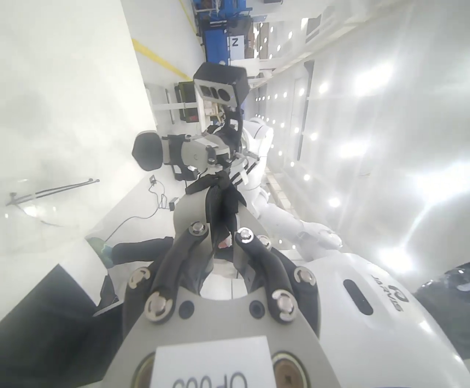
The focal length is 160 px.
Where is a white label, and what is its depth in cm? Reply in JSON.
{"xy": [212, 361], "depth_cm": 4.5}
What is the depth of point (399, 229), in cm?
373.4
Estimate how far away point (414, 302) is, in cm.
32.3
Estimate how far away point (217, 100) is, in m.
0.225
